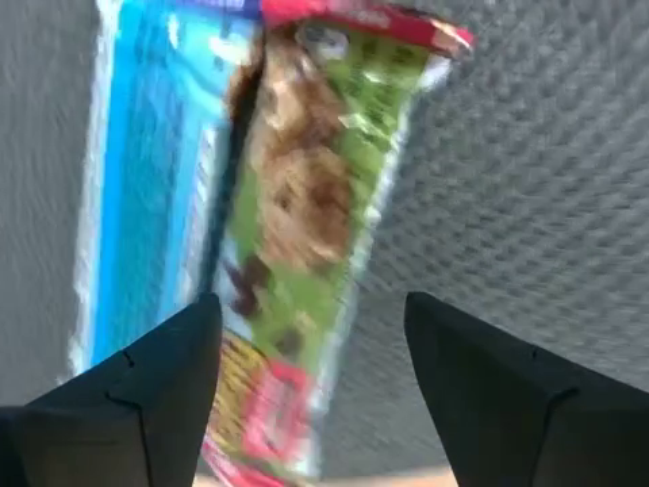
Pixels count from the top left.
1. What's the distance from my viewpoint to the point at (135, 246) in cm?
around 10.9cm
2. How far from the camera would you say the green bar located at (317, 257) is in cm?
around 9.7cm
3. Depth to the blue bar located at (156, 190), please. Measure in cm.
around 10.2cm
